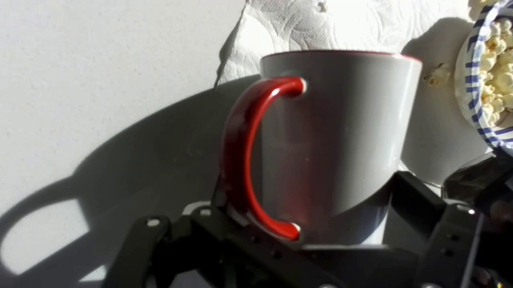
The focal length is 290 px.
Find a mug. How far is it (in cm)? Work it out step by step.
Pixel: (339, 93)
Opposite edges: (289, 239), (333, 50)
Apparent span = sqrt((333 - 289)^2 + (239 - 50)^2) = 194 px
Physical span ≈ 8.4 cm
Distance = focal length * physical span / apparent span = 290 * 8.4 / 194 = 12.6 cm
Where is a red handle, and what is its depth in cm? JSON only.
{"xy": [269, 88], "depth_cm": 11.2}
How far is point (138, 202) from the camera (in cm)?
18.5
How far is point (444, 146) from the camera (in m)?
0.286
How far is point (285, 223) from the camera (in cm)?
13.8
